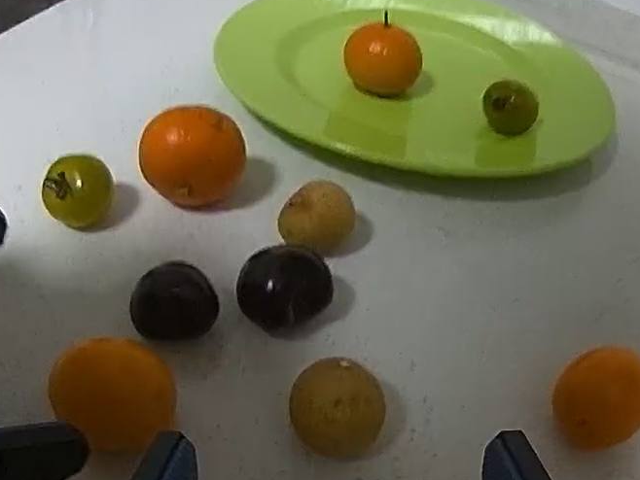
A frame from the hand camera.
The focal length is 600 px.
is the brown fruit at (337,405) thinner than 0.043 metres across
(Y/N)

Y

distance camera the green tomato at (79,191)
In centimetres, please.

20.7 centimetres

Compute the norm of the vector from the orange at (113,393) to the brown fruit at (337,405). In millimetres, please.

59 millimetres

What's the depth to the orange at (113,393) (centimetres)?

14.7 centimetres

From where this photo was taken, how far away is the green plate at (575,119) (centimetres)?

28.7 centimetres

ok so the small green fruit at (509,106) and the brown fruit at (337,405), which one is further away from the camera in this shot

the small green fruit

